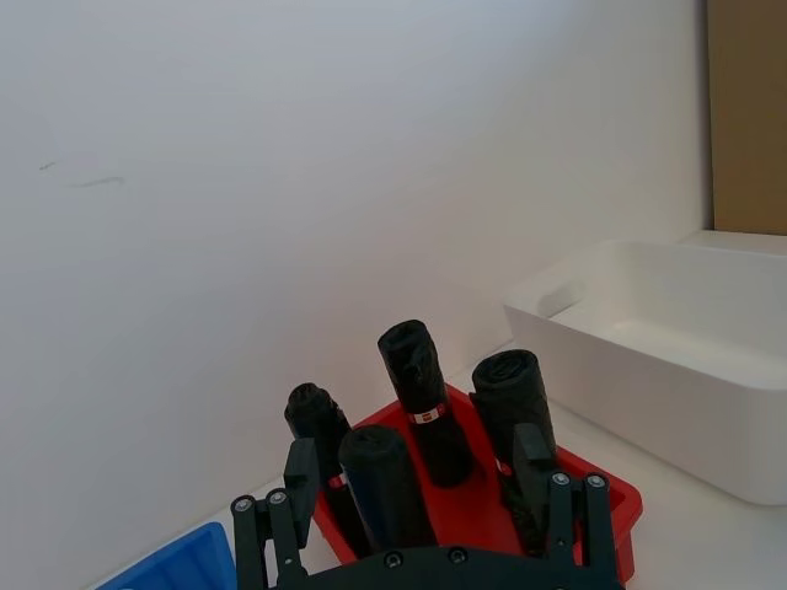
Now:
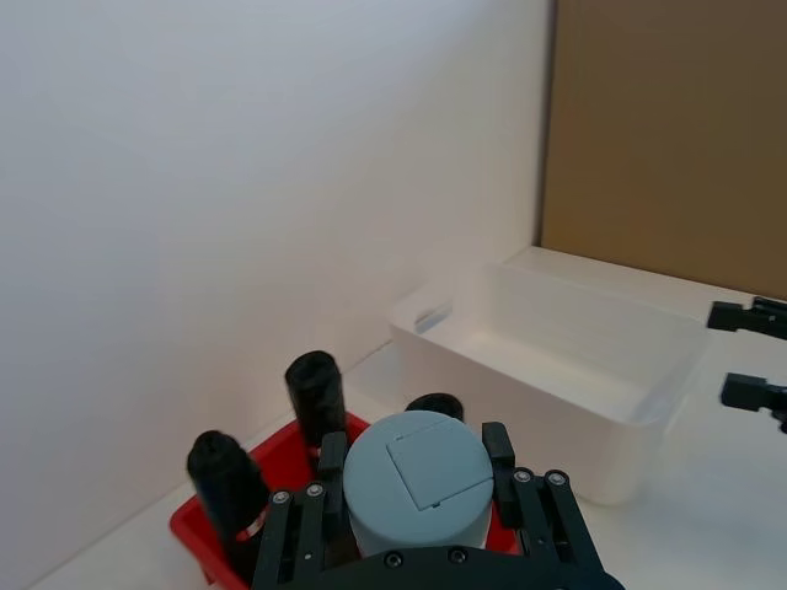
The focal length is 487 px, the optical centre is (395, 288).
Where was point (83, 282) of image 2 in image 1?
[225, 266]
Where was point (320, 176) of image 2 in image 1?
[429, 167]
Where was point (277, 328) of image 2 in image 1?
[397, 314]
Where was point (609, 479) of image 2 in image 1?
[757, 469]
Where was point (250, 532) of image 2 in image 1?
[342, 480]
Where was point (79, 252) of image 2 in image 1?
[221, 242]
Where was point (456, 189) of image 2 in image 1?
[589, 172]
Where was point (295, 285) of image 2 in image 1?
[413, 273]
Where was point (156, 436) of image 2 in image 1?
hidden
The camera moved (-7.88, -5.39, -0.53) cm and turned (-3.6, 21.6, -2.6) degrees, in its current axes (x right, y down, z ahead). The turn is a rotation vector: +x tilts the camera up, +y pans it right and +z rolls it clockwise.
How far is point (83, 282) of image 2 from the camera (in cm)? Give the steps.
Match in image 1: (225, 266)
Lens distortion: small
Corrected for the turn = (225, 266) rotated by (3.6, -21.6, 2.6) degrees = (-26, 211)
Parallax in x = -26 - 83 = -109 px
Pixels from centre = -26 - 395 = -421 px
Depth = (focal length * move right - pixels from centre * move ahead) / parallax = (487 * (-7.88) - (-421) * (-0.53)) / (-109) = (-3837.56 - 223.13) / (-109) = -4060.69 / (-109) = 37.3 cm
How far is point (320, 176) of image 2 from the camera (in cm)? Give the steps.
Match in image 1: (429, 167)
Lens distortion: small
Corrected for the turn = (429, 167) rotated by (3.6, -21.6, 2.6) degrees = (246, 125)
Parallax in x = 246 - 320 = -74 px
Pixels from centre = 246 - 395 = -149 px
Depth = (focal length * move right - pixels from centre * move ahead) / parallax = (487 * (-7.88) - (-149) * (-0.53)) / (-74) = (-3837.56 - 78.97) / (-74) = -3916.53 / (-74) = 52.9 cm
